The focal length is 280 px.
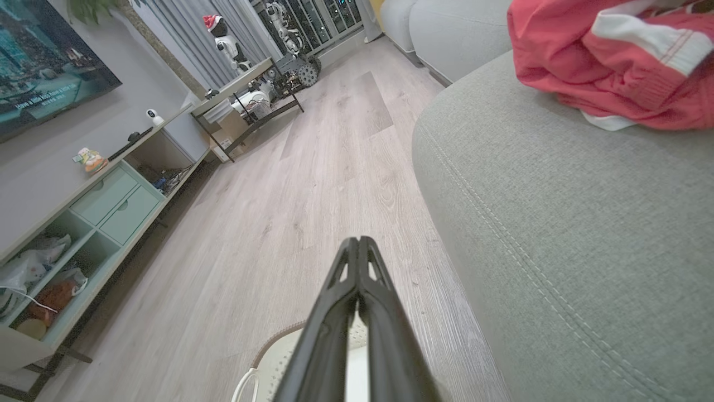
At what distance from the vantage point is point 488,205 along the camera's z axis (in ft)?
0.832

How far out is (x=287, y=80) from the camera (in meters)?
3.061

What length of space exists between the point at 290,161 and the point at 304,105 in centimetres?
106.3

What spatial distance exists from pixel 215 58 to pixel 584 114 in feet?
12.471

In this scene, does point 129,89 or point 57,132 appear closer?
point 57,132

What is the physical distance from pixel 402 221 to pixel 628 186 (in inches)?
24.45

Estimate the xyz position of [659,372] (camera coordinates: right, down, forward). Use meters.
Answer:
(0.152, 0.085, 0.132)

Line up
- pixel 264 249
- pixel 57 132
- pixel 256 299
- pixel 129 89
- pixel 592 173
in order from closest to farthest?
pixel 592 173 < pixel 256 299 < pixel 264 249 < pixel 57 132 < pixel 129 89

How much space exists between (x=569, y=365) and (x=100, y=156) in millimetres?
2380

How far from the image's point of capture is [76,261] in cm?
145.9

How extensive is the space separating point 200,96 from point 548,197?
308.7 centimetres

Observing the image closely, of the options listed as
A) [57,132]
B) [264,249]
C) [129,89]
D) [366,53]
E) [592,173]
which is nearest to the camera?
[592,173]

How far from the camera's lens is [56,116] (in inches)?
66.21

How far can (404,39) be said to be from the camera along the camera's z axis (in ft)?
5.282

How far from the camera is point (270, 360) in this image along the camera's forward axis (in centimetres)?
51.8

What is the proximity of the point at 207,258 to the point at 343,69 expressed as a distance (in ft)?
7.383

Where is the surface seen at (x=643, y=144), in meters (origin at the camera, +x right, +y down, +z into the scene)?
(0.210, -0.043, 0.197)

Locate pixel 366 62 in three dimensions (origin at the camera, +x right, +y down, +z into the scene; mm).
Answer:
(93, -1261, 2501)

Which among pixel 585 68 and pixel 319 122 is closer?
pixel 585 68

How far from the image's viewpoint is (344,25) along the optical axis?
3.336 metres

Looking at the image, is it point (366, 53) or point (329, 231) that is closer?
point (329, 231)

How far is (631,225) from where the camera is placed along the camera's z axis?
0.560ft

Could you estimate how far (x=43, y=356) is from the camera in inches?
43.84
